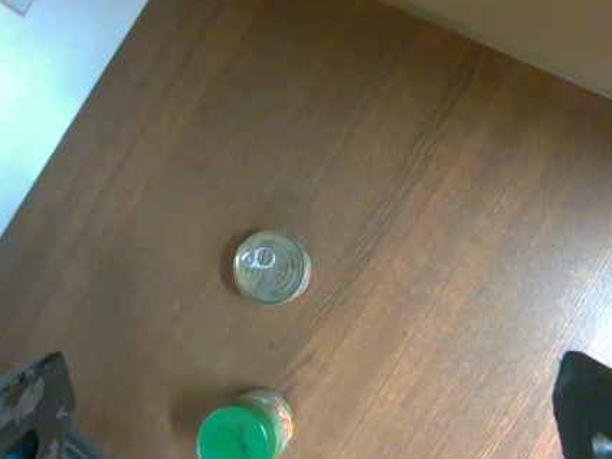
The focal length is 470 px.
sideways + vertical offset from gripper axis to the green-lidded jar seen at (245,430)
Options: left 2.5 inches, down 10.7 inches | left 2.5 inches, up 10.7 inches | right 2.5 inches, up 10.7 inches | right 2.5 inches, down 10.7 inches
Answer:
left 2.5 inches, down 10.7 inches
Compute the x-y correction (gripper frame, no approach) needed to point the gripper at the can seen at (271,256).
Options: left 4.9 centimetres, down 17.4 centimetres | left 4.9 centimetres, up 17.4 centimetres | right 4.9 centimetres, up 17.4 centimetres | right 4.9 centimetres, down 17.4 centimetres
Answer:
left 4.9 centimetres, down 17.4 centimetres
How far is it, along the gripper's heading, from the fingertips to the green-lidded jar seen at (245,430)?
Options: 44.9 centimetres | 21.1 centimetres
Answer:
21.1 centimetres
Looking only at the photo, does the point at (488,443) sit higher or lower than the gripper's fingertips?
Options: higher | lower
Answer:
lower
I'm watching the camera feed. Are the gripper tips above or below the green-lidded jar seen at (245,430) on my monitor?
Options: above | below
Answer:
above
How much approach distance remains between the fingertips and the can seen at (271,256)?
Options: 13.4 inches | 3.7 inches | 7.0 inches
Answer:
13.4 inches
